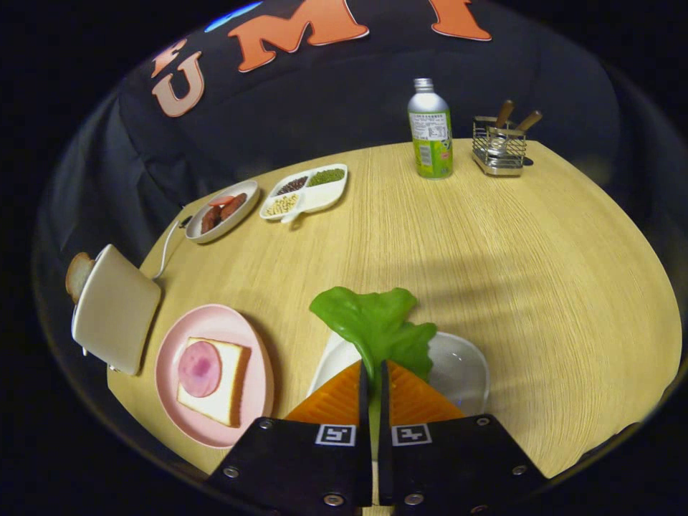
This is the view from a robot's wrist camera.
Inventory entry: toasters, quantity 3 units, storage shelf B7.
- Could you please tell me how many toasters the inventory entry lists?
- The inventory entry lists 3 units.
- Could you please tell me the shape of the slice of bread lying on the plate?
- Roughly square
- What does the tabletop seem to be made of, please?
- It seems to be made of light-coloured wood or a wood-effect material.
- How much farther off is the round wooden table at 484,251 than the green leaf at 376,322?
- Estimated 6.5 cm.
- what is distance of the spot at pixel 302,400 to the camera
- It's about 17.7 cm away.
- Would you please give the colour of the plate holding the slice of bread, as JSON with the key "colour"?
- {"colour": "pink"}
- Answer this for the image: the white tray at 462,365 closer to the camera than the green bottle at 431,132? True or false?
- true
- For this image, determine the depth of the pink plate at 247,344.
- Approximately 22.7 cm.
